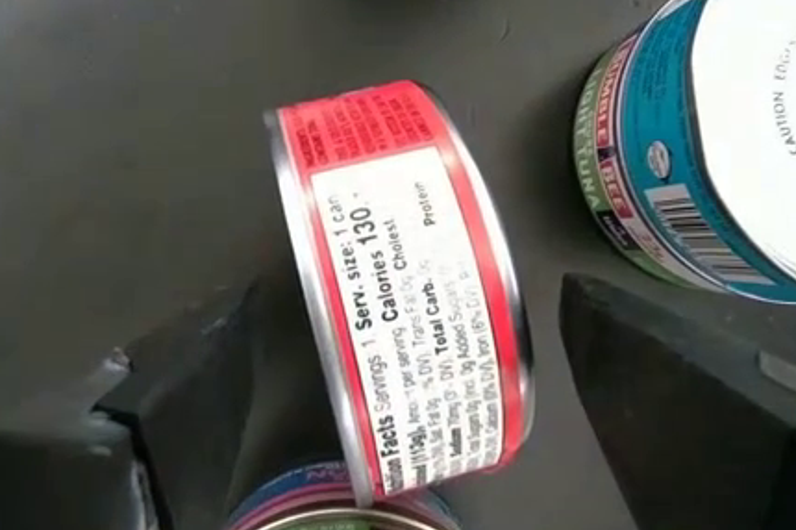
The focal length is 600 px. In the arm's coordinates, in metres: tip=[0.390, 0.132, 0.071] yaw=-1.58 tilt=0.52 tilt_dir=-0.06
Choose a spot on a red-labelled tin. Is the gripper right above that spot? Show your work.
Red-labelled tin: pixel (400, 299)
Going straight down, the gripper lands at: (395, 307)
Error right in the picture: about -0.001 m
Error up in the picture: about 0.002 m
Picture right, in the arm's axes = (cos(yaw), sin(yaw)) = (cos(-1.58), sin(-1.58)) = (-0.009, -1.000)
Picture up, in the arm's axes = (-sin(yaw), cos(yaw)) = (1.000, -0.009)
Move = error right * picture right + error up * picture up = -0.001 * (-0.009, -1.000) + 0.002 * (1.000, -0.009) = (0.002, 0.001) m
New position = tip + move = (0.390, 0.132) + (0.002, 0.001) = (0.392, 0.133) m
Length of the move = sqrt(0.002^2 + 0.001^2) = 0.002 m
Lined up (within 0.02 m)? 0.002 < 0.02, so yes
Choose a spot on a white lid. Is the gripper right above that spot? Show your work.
White lid: pixel (772, 113)
Going straight down, the gripper lands at: (395, 307)
Error right in the picture: about 0.076 m
Error up in the picture: about 0.039 m
Picture right, in the arm's axes = (cos(yaw), sin(yaw)) = (cos(-1.58), sin(-1.58)) = (-0.009, -1.000)
Picture up, in the arm's axes = (-sin(yaw), cos(yaw)) = (1.000, -0.009)
Move = error right * picture right + error up * picture up = 0.076 * (-0.009, -1.000) + 0.039 * (1.000, -0.009) = (0.038, -0.076) m
New position = tip + move = (0.390, 0.132) + (0.038, -0.076) = (0.428, 0.056) m
Length of the move = sqrt(0.038^2 + (-0.076)^2) = 0.085 m
Lined up (within 0.02 m)? 0.085 >= 0.02, so no
